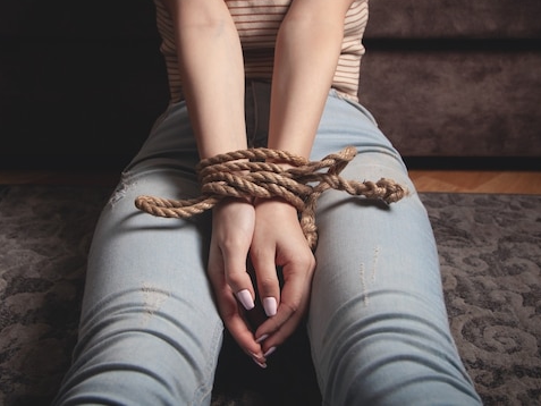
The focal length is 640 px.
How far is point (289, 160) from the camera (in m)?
0.712
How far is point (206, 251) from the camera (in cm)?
70.9
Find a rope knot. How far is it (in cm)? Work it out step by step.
Pixel: (271, 183)
Edges: (135, 201), (400, 185)
Size in pixels = √((400 - 135)² + (201 - 185)²) = 265 px
Actual size ≈ 29.0 cm
Depth = focal length · actual size / size in pixels = 640 · 29.0 / 265 = 70.0 cm
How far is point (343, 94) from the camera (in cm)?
90.0
